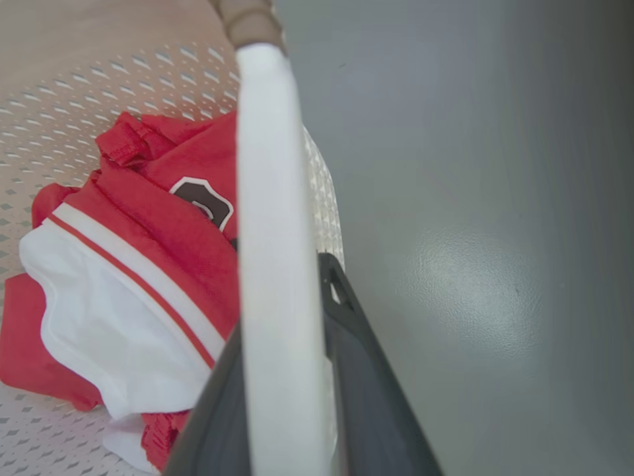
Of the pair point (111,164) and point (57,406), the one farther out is point (57,406).
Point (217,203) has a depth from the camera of 15.8 centimetres.
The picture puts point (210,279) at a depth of 14.8 centimetres.
